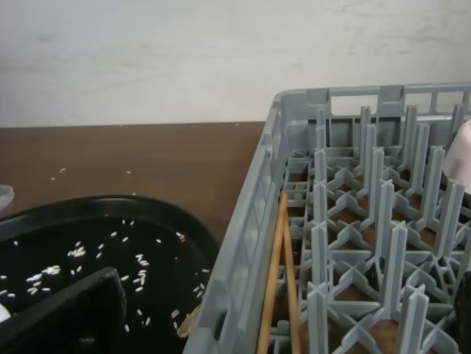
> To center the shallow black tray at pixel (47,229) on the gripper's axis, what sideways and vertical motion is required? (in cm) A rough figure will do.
The in-plane displacement from the gripper axis to the shallow black tray at pixel (47,229) amounts to 28 cm left and 17 cm down.
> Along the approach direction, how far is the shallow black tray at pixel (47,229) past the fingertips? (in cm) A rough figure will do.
The shallow black tray at pixel (47,229) is 26 cm ahead.
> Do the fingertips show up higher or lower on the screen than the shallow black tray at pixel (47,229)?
The fingertips are lower in the photo.
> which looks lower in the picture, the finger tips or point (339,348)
In the picture, point (339,348) appears lower than the finger tips.
